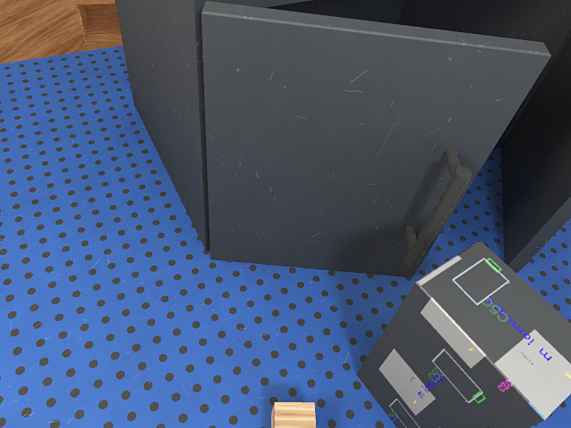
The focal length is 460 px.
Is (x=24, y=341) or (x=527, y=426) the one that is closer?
(x=527, y=426)

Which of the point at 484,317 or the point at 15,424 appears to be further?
the point at 15,424

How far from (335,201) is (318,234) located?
49mm

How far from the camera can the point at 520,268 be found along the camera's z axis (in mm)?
478

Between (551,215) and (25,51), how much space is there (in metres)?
1.671

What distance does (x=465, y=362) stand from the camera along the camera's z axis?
26.7 cm

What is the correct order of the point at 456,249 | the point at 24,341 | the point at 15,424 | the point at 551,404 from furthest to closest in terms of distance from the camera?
1. the point at 456,249
2. the point at 24,341
3. the point at 15,424
4. the point at 551,404

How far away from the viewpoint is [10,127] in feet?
1.778

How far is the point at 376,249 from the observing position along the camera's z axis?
429mm

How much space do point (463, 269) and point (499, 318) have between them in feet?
0.115

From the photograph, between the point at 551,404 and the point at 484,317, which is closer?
the point at 551,404

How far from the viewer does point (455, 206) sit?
1.239 ft

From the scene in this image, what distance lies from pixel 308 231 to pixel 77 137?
317 millimetres

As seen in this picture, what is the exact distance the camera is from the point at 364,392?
391mm

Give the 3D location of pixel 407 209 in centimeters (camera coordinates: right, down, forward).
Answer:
(10.2, -0.3, 38.3)

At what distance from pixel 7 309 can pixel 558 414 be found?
49.0 cm

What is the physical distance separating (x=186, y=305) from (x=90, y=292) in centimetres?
8.9

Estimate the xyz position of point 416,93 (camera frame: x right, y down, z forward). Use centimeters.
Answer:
(8.4, -7.8, 29.3)

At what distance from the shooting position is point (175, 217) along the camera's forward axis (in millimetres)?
486

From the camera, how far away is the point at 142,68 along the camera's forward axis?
0.465 meters

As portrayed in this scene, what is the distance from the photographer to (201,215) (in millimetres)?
431

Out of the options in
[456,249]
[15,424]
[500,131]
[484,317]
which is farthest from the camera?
[456,249]

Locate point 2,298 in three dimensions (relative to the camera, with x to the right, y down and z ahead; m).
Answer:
(-0.254, 0.075, 0.409)
